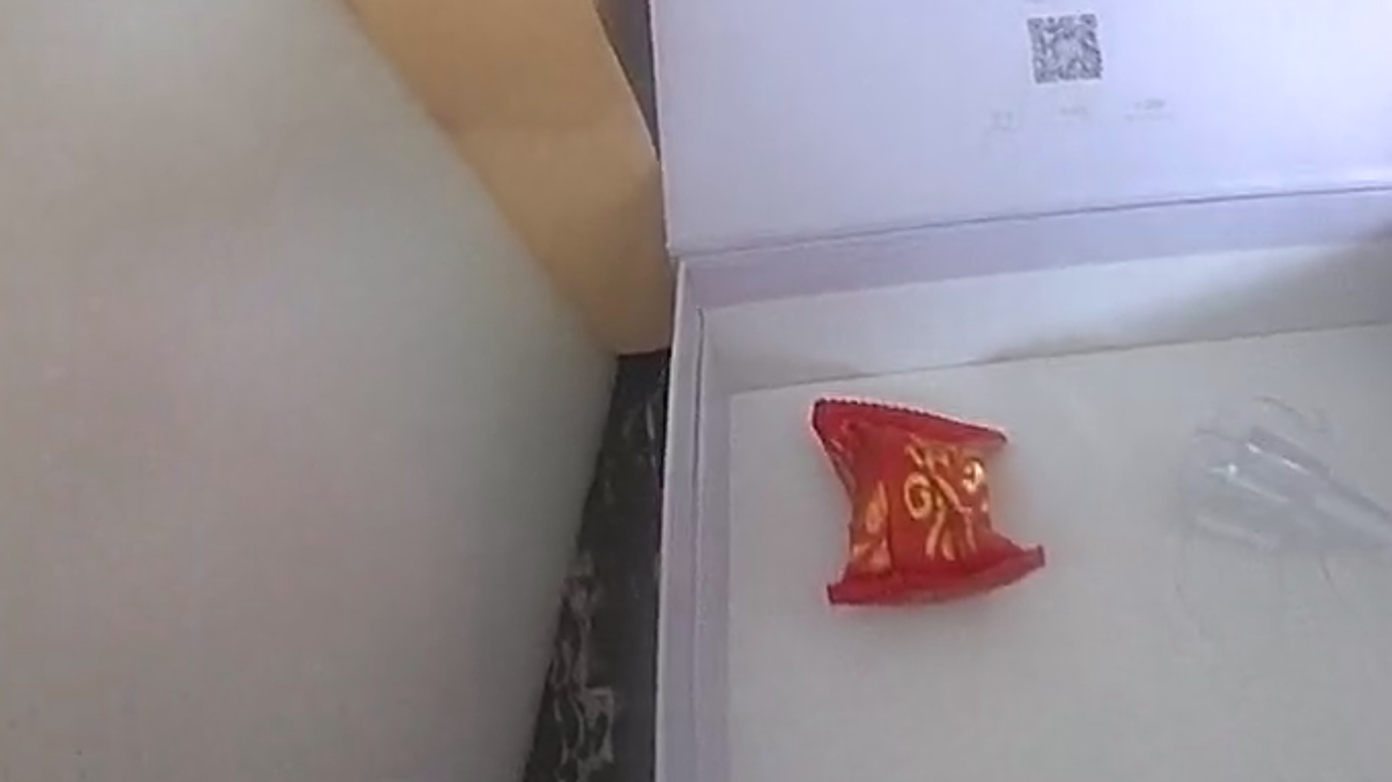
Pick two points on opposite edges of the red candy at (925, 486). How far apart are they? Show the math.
Physical span ~ 5.1 cm
Edges: (918, 411), (938, 602)
Span in the image = sqrt((938 - 918)**2 + (602 - 411)**2) = 192 px
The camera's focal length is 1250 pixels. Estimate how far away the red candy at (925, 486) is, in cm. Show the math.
Distance = focal length * physical span / span in the image = 1250 * 5.1 / 192 = 33.2 cm
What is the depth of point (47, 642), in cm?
17.4
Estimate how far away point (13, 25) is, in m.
0.17
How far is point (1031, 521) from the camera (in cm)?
33.7
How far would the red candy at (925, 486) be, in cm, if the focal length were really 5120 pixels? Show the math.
Distance = focal length * physical span / span in the image = 5120 * 5.1 / 192 = 136.0 cm
